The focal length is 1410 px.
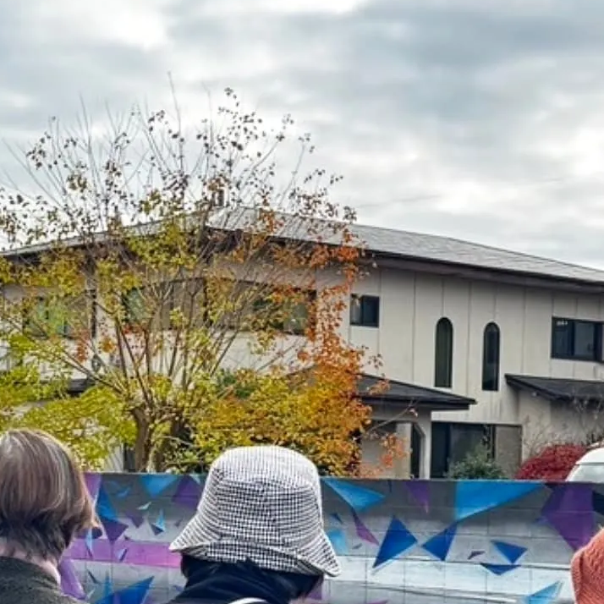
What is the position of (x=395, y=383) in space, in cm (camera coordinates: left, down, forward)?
(-229, 202, 3493)

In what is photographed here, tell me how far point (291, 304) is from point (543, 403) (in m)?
19.4

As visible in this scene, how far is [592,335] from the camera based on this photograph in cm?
4118

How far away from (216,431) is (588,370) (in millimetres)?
23795

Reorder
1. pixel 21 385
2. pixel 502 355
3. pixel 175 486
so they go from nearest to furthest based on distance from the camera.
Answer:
pixel 175 486, pixel 21 385, pixel 502 355

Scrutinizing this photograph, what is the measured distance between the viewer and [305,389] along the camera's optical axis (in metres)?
19.9

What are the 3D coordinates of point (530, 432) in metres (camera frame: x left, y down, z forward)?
(-6.16, 3.54, 38.46)

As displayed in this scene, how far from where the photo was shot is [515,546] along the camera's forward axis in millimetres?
9974

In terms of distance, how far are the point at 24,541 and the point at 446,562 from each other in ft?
25.7

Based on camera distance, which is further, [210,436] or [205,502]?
[210,436]

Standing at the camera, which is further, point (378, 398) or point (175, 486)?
point (378, 398)

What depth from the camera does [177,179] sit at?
20065 millimetres

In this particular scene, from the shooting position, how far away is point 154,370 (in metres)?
19.6

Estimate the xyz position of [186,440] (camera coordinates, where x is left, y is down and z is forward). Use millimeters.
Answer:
(1609, 1930, 19561)

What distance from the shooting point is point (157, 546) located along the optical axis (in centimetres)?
1227

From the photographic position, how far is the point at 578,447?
113 ft

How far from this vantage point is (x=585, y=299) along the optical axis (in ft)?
134

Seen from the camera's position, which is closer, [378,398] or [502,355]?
[378,398]

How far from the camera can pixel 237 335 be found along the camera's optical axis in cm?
2010

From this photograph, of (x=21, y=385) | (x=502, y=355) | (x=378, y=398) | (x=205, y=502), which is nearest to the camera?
(x=205, y=502)

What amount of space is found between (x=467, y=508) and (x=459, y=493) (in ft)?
0.44

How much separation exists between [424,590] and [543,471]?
21772 millimetres

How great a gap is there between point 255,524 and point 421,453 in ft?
109
